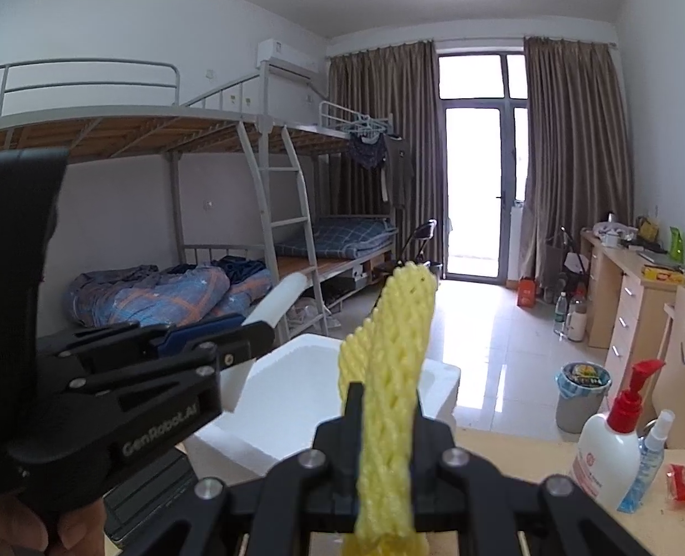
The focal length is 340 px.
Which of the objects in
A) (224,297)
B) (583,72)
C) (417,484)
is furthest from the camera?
(583,72)

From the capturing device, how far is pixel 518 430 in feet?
4.29

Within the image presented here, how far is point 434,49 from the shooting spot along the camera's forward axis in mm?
3028

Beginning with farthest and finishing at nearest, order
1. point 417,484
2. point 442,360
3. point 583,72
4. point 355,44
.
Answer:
point 355,44
point 583,72
point 442,360
point 417,484

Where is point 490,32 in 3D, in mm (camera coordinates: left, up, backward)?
(-1469, 2696, -2688)

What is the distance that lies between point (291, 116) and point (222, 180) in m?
1.19

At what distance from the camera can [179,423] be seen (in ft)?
0.32

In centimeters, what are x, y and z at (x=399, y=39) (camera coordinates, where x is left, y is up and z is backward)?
(-56.4, 279.1, -319.6)

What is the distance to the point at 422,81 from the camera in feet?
10.48

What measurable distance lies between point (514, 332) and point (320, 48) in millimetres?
3871

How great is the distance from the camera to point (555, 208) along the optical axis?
2.78 metres

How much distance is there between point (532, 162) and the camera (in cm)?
284.9

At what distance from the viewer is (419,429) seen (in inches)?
3.36

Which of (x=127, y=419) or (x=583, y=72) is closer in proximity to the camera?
(x=127, y=419)

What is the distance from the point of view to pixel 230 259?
1.95m

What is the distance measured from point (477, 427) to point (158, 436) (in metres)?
1.60

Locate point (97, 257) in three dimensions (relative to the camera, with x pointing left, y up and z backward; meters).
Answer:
(1.649, 0.171, -1.849)

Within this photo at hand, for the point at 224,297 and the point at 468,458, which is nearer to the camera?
the point at 468,458

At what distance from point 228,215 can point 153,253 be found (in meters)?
0.83

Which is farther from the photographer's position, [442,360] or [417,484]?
[442,360]

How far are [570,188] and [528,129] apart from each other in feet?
2.35

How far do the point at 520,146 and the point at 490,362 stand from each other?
238.5 centimetres

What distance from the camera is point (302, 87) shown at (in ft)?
11.31
